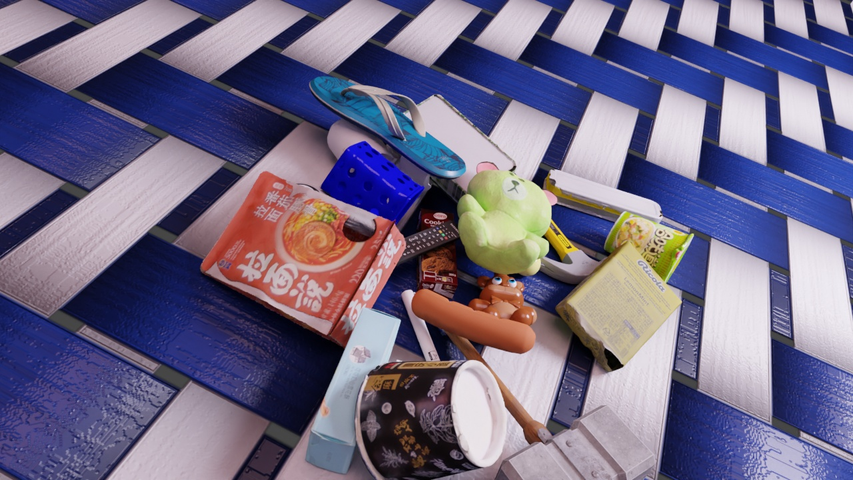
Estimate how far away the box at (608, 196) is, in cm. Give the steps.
Opposite edges: (544, 182), (662, 219)
Actual size: about 21.5 cm
Size in pixels = sqrt((662 - 544)^2 + (219 - 182)^2) = 124 px
Focal length: about 610 px
Distance from the camera = focal length * actual size / size in pixels = 610 * 21.5 / 124 = 105.8 cm
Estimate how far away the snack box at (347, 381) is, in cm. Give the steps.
Opposite edges: (380, 312), (322, 468)
Actual size: about 18.9 cm
Size in pixels = sqrt((380 - 322)^2 + (468 - 312)^2) = 166 px
Distance from the camera = focal length * actual size / size in pixels = 610 * 18.9 / 166 = 69.5 cm
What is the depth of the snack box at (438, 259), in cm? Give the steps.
Opposite edges: (437, 211), (437, 293)
Actual size: about 11.9 cm
Size in pixels = 293 - 211 = 82 px
Distance from the camera = focal length * actual size / size in pixels = 610 * 11.9 / 82 = 88.5 cm
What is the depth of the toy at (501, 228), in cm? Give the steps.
Opposite edges: (505, 170), (505, 274)
Actual size: about 15.1 cm
Size in pixels = 274 - 170 = 104 px
Distance from the camera = focal length * actual size / size in pixels = 610 * 15.1 / 104 = 88.6 cm
